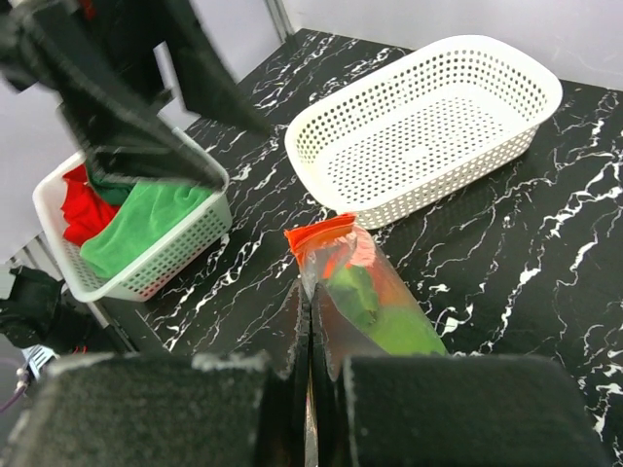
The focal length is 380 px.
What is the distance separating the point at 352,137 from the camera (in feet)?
2.122

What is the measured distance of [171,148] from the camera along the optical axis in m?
0.216

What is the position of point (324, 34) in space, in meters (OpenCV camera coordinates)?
(0.022, -0.474, 0.883)

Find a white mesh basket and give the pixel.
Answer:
(428, 107)

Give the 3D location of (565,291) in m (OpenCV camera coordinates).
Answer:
(0.283, 0.061, 0.427)

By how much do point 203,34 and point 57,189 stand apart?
0.595 m

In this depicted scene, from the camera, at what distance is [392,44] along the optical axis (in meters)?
0.786

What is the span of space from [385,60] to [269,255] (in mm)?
474

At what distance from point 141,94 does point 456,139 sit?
476mm

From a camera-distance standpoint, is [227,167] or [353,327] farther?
[227,167]

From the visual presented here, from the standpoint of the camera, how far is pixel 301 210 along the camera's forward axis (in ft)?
1.988

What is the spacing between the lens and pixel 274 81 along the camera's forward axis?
2.740ft

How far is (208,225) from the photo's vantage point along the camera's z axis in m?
0.571

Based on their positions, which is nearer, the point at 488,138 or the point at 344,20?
the point at 488,138

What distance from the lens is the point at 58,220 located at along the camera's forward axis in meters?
0.630

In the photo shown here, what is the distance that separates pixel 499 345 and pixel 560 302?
0.085m

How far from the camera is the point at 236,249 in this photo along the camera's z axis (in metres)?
0.601

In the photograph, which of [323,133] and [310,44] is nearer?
[323,133]
